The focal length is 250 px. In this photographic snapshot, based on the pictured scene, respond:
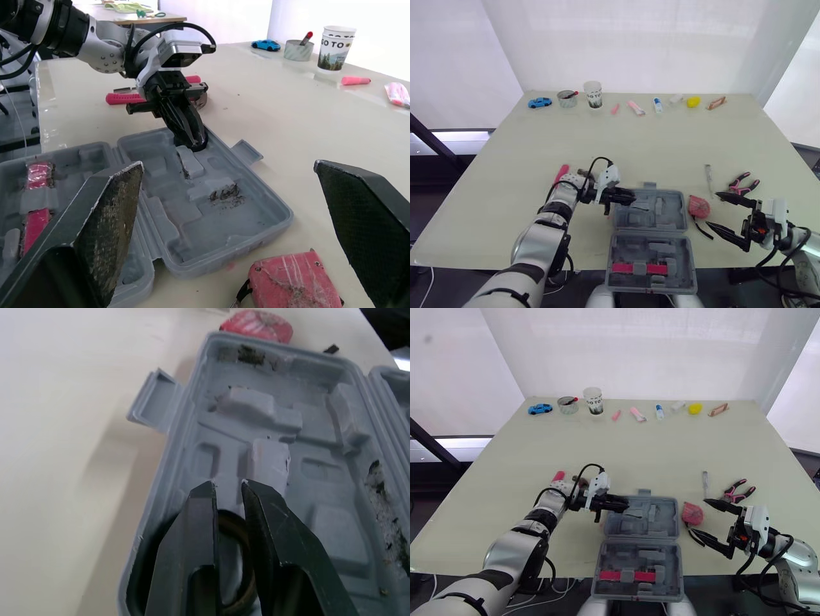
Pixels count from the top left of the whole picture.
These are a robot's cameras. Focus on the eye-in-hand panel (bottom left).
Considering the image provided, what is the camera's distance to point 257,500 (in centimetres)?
8.0

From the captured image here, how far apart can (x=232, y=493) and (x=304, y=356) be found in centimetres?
13.7

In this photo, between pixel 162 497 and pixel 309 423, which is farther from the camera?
pixel 309 423

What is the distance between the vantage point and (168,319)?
0.253 metres

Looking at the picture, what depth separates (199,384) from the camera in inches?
6.41

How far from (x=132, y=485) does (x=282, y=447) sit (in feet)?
0.274

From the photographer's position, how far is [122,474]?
137mm

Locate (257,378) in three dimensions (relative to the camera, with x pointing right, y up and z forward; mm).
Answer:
(40, 66, 196)

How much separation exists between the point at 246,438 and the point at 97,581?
106 mm

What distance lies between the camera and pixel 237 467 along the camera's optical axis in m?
0.139

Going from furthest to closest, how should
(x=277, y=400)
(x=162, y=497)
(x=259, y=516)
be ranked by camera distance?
(x=277, y=400), (x=162, y=497), (x=259, y=516)

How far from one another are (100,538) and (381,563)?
5.12 inches

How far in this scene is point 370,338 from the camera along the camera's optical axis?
28.7cm

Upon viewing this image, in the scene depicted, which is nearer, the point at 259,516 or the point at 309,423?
the point at 259,516

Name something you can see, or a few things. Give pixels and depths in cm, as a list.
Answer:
- tape roll [232,530]: 10.3 cm

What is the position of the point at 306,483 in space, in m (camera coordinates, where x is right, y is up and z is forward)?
(0.055, -0.011, 0.140)

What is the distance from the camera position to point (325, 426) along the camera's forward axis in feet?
0.559

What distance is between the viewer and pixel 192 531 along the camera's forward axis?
0.067 m
